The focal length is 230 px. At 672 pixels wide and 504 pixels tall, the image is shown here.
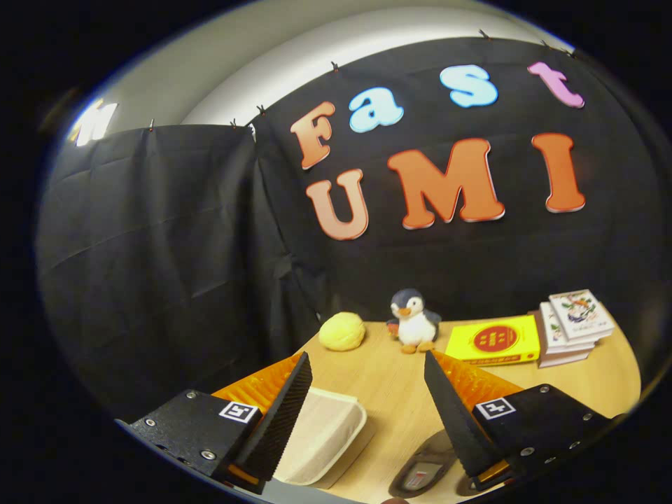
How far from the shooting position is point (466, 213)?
66.3cm

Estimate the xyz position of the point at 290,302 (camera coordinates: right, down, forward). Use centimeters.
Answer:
(-25.2, 30.9, 121.3)

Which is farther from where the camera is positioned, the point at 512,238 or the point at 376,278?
the point at 376,278

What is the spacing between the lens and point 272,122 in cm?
108.9

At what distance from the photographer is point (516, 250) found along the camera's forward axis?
0.582 m

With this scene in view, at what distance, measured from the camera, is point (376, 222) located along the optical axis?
89.1 centimetres

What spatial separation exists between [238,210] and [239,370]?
0.939 metres

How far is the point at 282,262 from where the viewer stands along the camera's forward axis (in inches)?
47.70

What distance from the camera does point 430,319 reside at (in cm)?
61.7

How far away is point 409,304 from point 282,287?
29.69 inches

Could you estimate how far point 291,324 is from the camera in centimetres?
120.3

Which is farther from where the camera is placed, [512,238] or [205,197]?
[205,197]

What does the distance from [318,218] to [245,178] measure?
1.706 ft

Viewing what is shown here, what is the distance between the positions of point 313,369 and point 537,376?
68.3 centimetres

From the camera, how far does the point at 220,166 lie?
1070 mm

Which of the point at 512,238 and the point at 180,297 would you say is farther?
the point at 180,297

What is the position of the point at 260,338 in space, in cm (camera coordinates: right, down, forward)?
(-41.7, 51.5, 109.6)

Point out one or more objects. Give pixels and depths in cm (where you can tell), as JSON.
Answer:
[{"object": "plush penguin", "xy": [413, 320], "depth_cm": 63.2}, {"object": "yellow box", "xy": [493, 340], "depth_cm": 46.1}, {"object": "wooden table", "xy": [395, 393], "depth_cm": 46.6}, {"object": "yellow ball", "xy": [343, 331], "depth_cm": 72.0}, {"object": "shoe", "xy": [422, 472]}, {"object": "cream storage box", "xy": [324, 437]}]
